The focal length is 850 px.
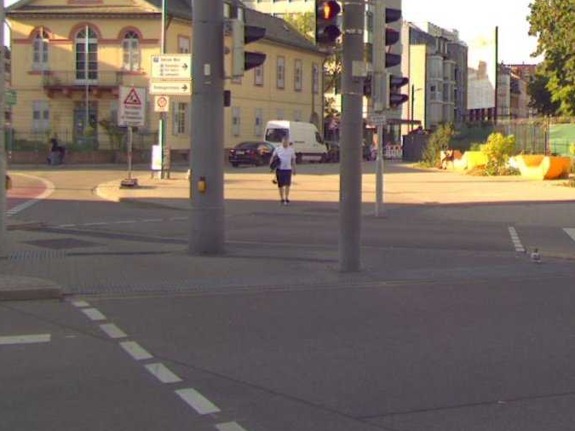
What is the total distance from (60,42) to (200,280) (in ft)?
156

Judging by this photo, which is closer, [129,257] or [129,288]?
[129,288]

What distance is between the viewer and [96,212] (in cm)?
1873

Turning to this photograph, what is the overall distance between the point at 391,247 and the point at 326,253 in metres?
1.29

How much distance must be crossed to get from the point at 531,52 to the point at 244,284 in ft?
196

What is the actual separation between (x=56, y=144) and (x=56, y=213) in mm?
28400

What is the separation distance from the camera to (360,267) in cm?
1010

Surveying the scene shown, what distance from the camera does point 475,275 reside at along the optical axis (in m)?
9.57

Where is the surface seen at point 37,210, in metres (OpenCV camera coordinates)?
(-5.27, -0.12, 18.85)

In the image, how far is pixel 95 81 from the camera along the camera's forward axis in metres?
53.7

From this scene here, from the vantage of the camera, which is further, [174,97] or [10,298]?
[174,97]

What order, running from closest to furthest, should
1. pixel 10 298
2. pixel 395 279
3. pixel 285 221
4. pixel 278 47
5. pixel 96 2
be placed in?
pixel 10 298 < pixel 395 279 < pixel 285 221 < pixel 96 2 < pixel 278 47

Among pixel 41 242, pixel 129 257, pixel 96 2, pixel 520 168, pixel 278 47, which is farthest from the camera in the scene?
pixel 278 47

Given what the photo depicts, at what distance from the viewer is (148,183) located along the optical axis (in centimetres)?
2853

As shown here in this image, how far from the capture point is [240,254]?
451 inches

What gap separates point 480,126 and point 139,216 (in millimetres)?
42085

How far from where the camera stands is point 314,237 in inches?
545

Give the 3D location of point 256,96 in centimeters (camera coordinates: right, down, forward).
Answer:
(-222, -868, 6442)

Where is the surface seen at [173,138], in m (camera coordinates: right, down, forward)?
(-7.11, -4.75, 54.58)

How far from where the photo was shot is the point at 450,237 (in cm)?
1352

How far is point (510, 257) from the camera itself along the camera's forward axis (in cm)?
1108

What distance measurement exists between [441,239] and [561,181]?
19318mm

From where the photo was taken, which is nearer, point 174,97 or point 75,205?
point 75,205
